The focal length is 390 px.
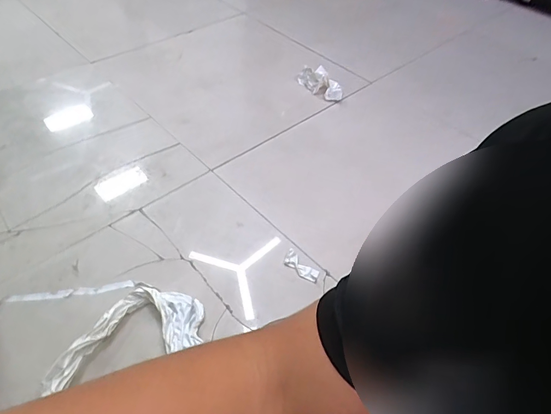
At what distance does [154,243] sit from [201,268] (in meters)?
0.113

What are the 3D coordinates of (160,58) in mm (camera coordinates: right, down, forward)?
(-363, -466, 1225)

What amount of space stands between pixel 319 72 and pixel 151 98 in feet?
1.769

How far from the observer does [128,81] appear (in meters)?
1.259

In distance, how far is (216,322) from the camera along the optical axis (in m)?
0.648

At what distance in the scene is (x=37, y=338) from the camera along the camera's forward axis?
2.012ft

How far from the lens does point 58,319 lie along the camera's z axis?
63.3cm

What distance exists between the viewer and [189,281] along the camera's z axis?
2.288 ft

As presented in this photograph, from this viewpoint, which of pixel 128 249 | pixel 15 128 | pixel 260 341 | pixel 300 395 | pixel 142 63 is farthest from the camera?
pixel 142 63

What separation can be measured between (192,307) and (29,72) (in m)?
1.070

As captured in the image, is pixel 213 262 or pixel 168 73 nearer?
pixel 213 262

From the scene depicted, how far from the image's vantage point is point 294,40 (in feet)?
4.494

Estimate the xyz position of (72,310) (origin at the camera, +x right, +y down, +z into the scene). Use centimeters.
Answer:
(-33.7, 17.2, 64.4)

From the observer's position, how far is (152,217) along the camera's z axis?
0.792 meters

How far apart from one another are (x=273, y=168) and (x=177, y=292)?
0.414 m

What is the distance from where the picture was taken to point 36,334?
2.025 ft

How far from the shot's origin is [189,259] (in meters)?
0.720

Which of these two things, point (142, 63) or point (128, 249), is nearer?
point (128, 249)

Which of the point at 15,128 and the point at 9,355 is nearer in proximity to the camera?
the point at 9,355

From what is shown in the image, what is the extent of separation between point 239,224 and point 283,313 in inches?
8.55

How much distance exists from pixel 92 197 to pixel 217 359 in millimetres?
674

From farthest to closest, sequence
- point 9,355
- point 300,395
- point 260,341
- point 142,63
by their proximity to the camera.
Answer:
point 142,63 → point 9,355 → point 260,341 → point 300,395

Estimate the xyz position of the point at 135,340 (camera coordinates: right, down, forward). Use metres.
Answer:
(-0.226, 0.216, 0.627)
